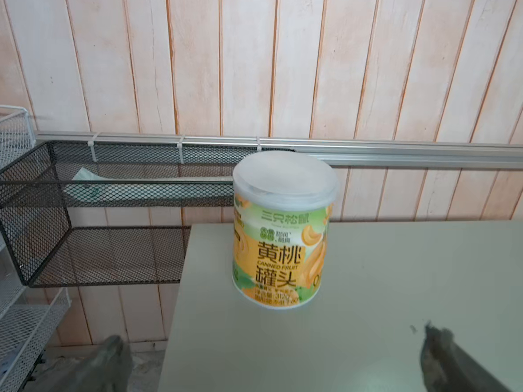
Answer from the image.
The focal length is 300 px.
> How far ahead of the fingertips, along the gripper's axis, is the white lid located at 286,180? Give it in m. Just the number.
0.117
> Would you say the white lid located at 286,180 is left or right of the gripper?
right
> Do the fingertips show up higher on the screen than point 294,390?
yes
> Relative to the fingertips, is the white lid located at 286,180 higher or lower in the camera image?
higher
